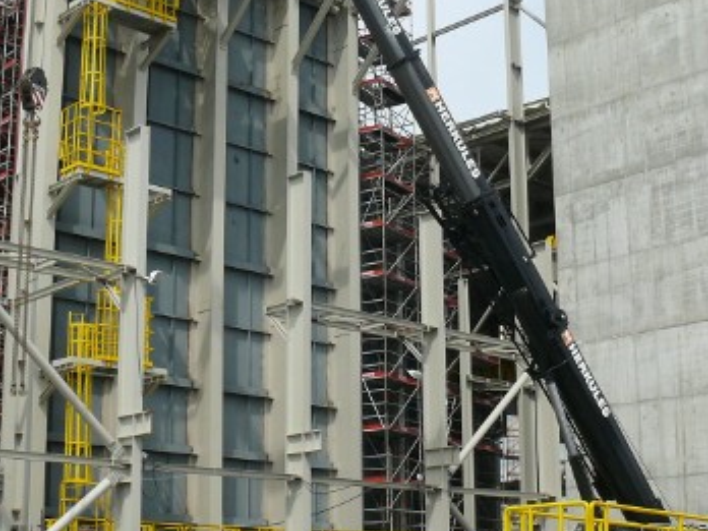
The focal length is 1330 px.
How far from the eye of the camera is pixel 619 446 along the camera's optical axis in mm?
24201

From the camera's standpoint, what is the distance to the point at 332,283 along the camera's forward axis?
129 feet

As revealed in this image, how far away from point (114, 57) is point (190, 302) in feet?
22.2

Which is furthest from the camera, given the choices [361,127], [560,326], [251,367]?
[361,127]

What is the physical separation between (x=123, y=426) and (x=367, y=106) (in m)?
23.2

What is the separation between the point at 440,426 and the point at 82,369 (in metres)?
8.51

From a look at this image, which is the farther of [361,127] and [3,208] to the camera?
[361,127]

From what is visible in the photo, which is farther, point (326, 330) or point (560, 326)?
point (326, 330)

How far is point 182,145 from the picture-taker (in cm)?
3701

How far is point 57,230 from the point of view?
33.4 metres

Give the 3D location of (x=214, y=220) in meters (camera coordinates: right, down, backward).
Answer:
(-3.76, -1.20, -36.19)

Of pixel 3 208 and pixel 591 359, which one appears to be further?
pixel 591 359

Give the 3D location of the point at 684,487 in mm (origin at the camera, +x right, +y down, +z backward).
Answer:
(9617, 6448, -38370)

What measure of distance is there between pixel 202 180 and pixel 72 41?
5.08 m

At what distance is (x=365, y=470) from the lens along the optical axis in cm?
4247

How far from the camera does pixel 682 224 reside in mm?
39841

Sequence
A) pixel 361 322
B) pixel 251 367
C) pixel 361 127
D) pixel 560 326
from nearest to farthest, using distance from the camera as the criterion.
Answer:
pixel 560 326
pixel 361 322
pixel 251 367
pixel 361 127

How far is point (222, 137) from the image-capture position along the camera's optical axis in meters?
36.8

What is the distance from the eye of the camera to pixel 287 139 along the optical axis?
3868cm

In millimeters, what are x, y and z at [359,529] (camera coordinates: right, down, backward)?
(140, 7340, -36756)

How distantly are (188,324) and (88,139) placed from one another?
5919mm

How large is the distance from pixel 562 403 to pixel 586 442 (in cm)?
105

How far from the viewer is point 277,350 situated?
3752cm
